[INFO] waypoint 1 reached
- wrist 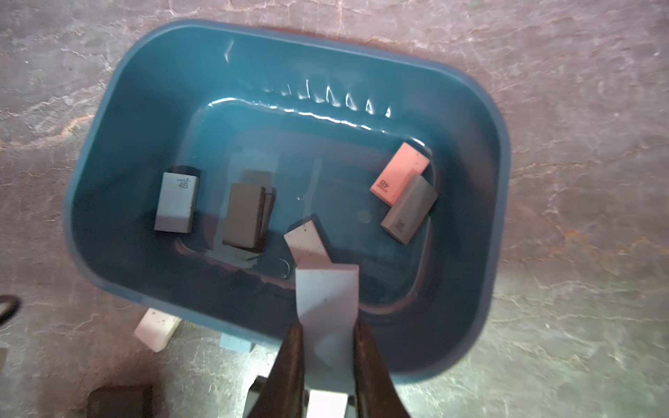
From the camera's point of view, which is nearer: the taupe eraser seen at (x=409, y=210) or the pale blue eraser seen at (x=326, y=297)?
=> the pale blue eraser
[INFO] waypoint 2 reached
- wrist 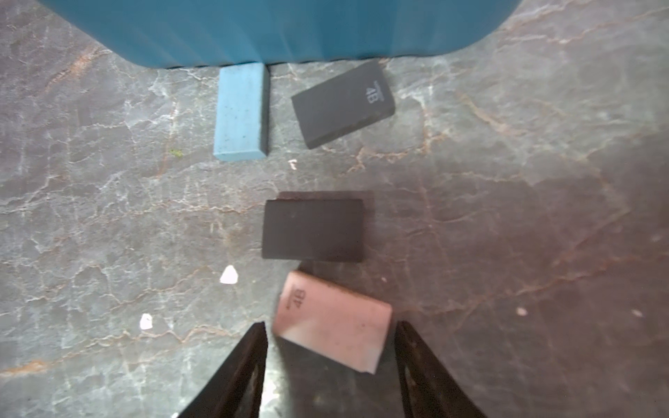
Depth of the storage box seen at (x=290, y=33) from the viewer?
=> 9.8 cm
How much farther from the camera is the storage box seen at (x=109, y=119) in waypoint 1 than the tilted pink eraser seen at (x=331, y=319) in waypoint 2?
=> 5.6 cm
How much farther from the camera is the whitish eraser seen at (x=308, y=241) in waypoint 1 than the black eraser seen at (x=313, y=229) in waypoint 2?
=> 7.8 cm
